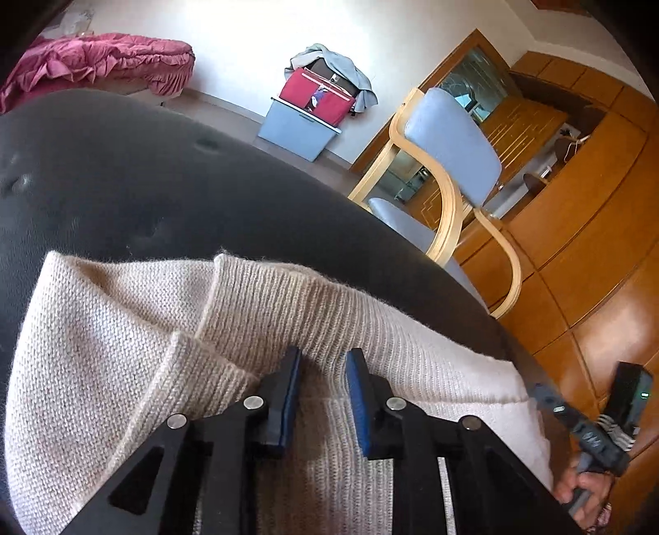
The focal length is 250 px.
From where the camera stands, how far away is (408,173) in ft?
8.86

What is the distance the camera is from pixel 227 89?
61.11 inches

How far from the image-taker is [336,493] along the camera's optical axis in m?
0.07

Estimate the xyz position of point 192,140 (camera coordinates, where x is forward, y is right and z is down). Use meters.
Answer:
(0.197, -0.132, -0.147)

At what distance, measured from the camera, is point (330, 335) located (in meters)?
0.12

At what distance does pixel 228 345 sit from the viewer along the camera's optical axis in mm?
96

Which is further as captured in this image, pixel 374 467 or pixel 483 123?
pixel 483 123

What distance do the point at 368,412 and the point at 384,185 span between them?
2.97 metres

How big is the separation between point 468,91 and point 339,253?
3024mm

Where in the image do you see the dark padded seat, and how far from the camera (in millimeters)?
(144, 185), 133 millimeters

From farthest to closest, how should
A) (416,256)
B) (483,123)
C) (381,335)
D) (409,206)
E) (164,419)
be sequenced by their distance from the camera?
(409,206) > (483,123) > (416,256) > (381,335) > (164,419)

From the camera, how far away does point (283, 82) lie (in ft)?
5.16

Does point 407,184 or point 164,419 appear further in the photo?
point 407,184

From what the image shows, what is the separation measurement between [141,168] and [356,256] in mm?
199

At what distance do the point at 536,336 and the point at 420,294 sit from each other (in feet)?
3.75

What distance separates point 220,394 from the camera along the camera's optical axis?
8.2 centimetres

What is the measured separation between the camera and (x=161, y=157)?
0.520ft

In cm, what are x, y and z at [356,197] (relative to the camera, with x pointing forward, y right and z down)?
(71.0, 9.2, -26.2)
